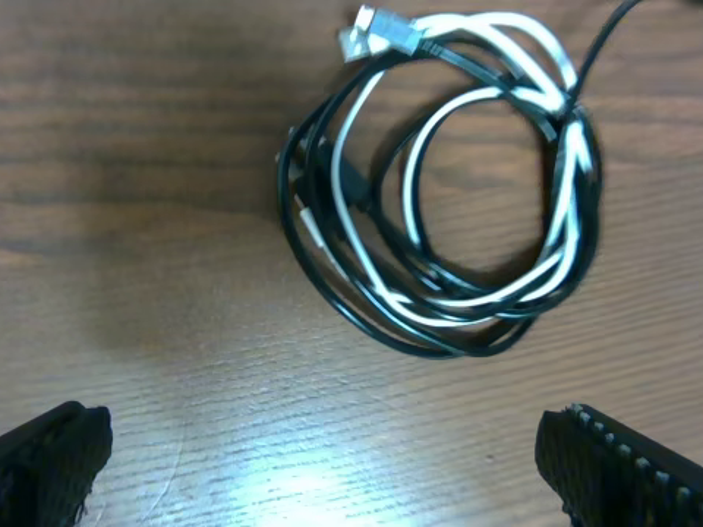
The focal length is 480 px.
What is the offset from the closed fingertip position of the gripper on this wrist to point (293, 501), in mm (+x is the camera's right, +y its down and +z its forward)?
(-17, 61, 93)

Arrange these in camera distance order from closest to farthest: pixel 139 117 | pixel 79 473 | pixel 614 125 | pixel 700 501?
1. pixel 700 501
2. pixel 79 473
3. pixel 139 117
4. pixel 614 125

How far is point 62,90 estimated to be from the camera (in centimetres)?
17.7

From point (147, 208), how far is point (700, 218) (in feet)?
0.86

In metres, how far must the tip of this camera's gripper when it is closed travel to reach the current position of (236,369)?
0.10

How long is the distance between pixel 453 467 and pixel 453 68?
0.579ft

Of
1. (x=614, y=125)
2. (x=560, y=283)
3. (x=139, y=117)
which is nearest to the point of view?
(x=139, y=117)

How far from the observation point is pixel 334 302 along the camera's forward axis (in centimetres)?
19.1

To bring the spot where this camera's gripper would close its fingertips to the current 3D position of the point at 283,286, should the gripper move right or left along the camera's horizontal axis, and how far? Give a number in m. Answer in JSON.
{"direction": "left", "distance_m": 0.022}

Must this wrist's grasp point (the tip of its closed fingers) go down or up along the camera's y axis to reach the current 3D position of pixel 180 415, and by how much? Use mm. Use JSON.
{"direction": "down", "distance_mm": 25}

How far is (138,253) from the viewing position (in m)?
0.18

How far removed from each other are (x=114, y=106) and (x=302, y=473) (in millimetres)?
164

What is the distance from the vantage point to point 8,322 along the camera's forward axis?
6.59 inches

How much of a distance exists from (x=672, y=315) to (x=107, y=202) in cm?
26.2

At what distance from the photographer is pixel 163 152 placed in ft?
0.60

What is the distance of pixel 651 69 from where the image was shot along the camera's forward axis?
24.4 centimetres

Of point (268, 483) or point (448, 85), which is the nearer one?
point (268, 483)

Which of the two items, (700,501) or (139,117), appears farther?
(139,117)

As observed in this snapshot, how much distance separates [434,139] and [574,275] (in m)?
0.08

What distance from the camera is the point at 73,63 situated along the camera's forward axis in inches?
7.02

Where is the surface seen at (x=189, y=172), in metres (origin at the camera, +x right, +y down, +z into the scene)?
(-0.065, -0.036, 0.186)

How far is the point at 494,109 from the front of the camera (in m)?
0.22

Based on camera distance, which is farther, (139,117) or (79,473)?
(139,117)

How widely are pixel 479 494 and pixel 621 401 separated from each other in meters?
0.08

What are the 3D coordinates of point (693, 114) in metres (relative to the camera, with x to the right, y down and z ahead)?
(0.174, -0.076, 0.249)

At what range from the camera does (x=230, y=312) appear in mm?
187

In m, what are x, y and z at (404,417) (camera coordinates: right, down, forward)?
(0.022, 0.065, 0.202)
